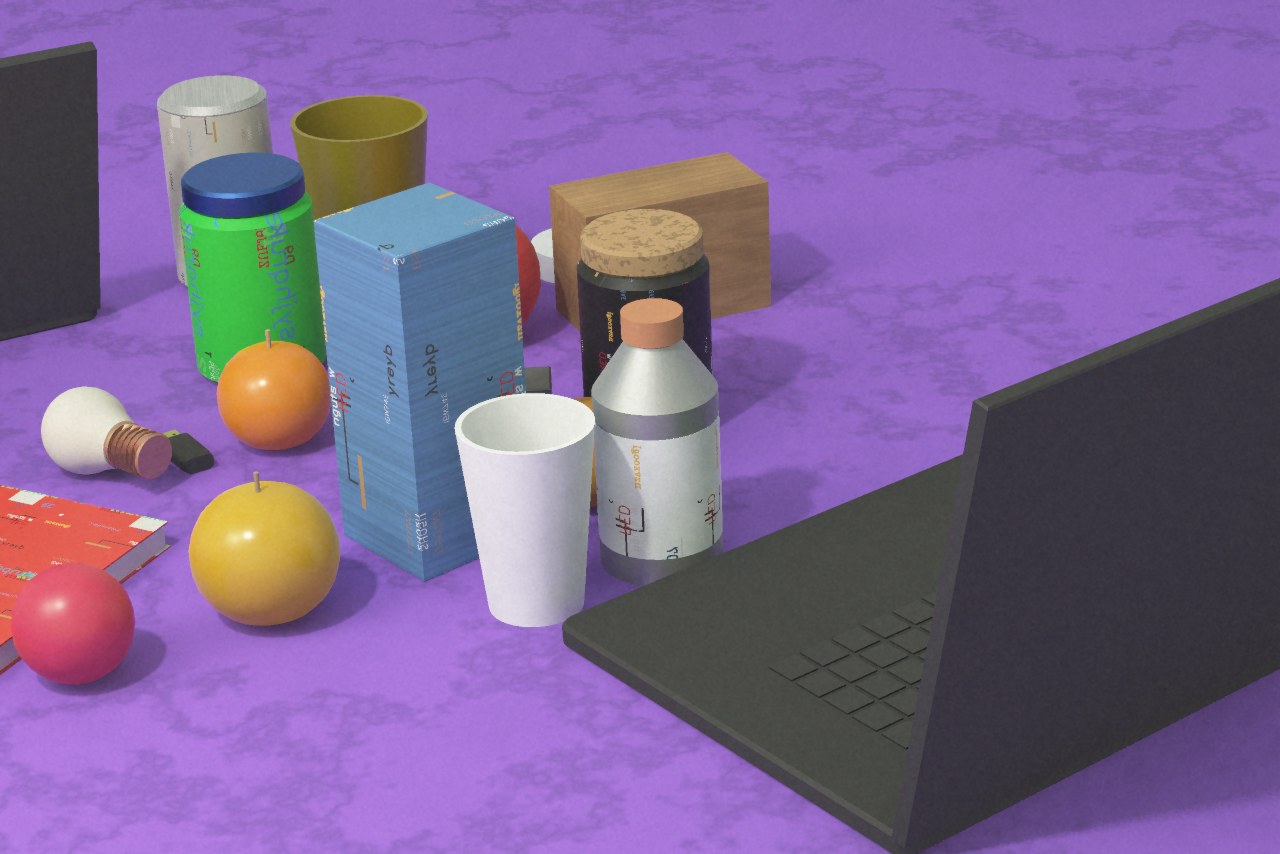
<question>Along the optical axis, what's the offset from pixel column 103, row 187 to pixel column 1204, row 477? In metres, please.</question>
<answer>approximately -0.76 m</answer>
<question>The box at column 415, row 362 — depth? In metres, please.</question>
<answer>approximately 1.36 m</answer>
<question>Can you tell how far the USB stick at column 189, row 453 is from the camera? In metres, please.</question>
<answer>approximately 1.52 m</answer>
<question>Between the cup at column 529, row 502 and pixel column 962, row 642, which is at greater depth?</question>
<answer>the cup at column 529, row 502</answer>
